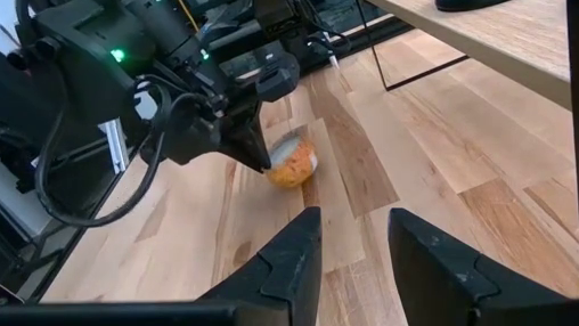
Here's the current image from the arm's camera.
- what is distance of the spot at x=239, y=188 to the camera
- Approx. 0.462m.
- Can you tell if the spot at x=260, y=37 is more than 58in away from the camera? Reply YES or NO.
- NO.
